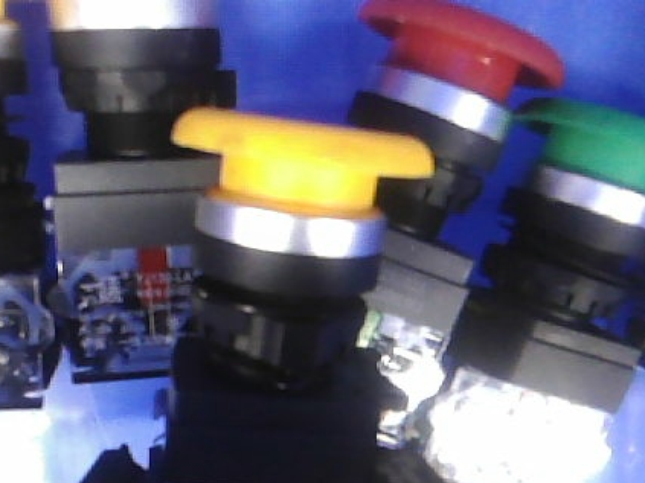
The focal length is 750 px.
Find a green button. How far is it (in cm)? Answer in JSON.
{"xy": [619, 145], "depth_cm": 13.7}
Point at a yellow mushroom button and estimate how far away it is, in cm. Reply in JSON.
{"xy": [299, 153], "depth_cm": 9.4}
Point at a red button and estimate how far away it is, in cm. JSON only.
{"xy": [459, 43], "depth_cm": 12.9}
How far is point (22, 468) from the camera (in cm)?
17.3
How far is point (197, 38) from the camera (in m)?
0.12
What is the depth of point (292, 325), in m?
0.10
